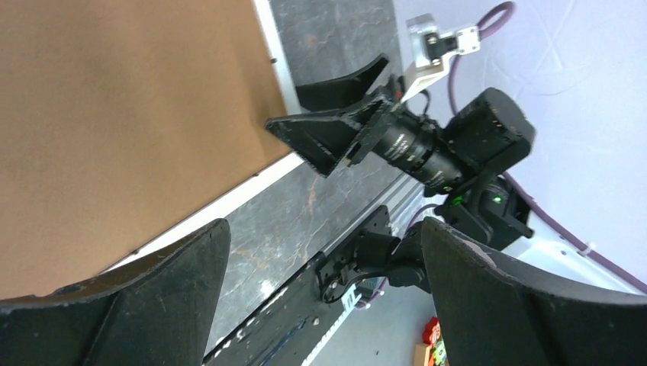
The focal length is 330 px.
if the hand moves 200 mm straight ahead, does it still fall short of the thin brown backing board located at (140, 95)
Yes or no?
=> no
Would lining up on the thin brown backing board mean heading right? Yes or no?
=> no
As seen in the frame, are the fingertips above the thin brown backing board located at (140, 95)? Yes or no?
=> no
